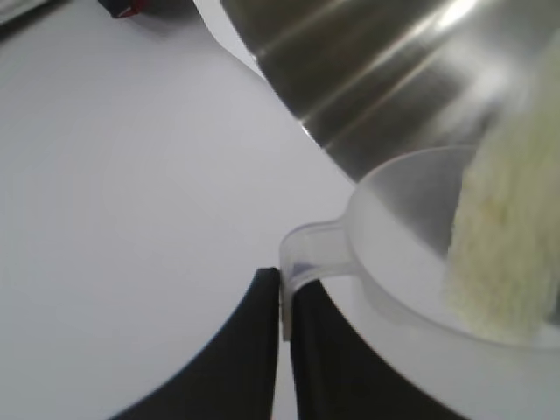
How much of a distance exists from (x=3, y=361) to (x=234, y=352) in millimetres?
435

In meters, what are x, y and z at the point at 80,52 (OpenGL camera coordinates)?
(-0.320, 0.227, -0.711)

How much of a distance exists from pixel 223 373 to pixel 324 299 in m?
0.034

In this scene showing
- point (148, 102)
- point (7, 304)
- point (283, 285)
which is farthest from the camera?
point (148, 102)

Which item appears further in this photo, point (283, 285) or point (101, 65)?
point (101, 65)

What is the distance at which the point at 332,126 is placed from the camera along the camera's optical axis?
0.770 ft

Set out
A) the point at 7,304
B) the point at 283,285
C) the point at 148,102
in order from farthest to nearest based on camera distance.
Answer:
the point at 148,102
the point at 7,304
the point at 283,285

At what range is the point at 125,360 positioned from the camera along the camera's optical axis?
0.401 metres

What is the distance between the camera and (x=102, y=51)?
704mm

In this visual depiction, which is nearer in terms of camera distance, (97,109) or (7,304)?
(7,304)

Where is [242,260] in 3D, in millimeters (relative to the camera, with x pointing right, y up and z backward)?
(-43, -61, -445)

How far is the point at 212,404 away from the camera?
0.063 m

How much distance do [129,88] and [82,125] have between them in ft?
0.271

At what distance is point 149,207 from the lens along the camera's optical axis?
1.647 feet

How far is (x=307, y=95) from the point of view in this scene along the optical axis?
0.233 m

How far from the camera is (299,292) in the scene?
4.14 inches

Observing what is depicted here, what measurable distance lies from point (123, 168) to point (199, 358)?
1.650 feet

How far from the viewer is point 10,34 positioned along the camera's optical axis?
0.774 meters

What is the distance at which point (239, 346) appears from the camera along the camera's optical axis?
82 millimetres

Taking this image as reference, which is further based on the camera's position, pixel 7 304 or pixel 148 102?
pixel 148 102

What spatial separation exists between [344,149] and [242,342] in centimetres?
16.2

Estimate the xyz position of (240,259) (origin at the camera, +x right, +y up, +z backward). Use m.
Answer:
(-0.045, -0.061, -0.446)

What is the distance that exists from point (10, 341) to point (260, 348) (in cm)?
44.1
